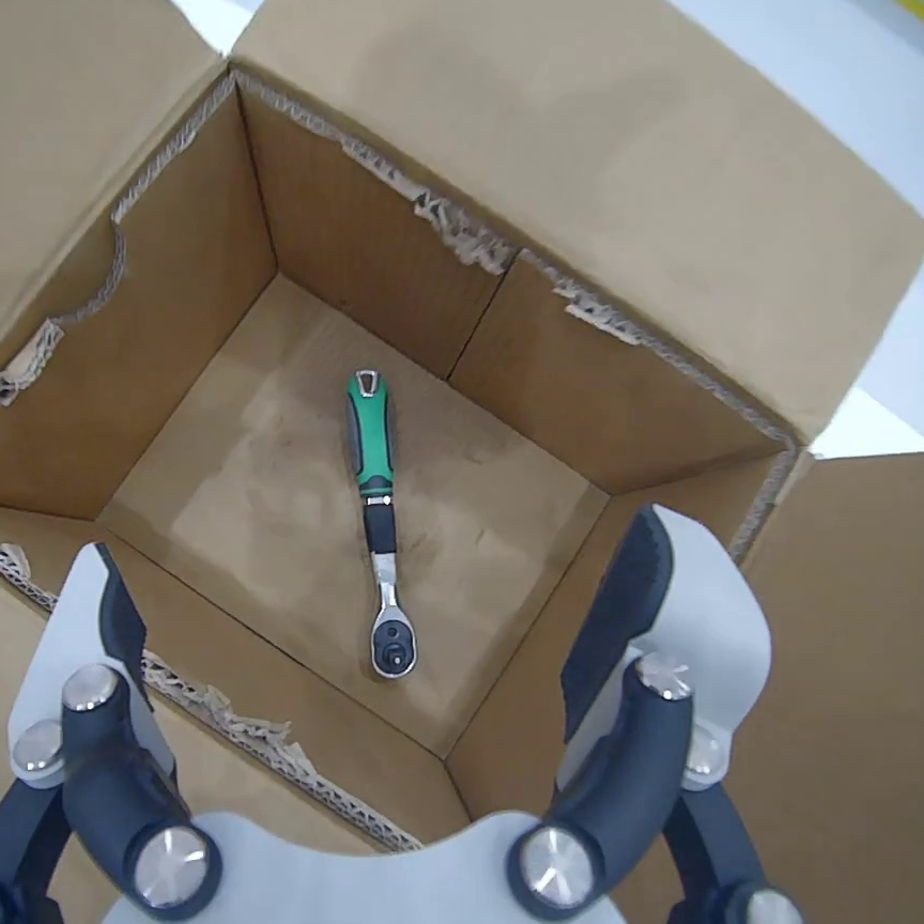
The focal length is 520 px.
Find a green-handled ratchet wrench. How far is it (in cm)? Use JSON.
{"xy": [372, 528], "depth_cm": 32.8}
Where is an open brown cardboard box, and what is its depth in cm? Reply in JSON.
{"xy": [362, 229], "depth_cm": 26.0}
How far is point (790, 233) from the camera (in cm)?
20.3
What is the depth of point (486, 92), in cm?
20.4
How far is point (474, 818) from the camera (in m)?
0.265
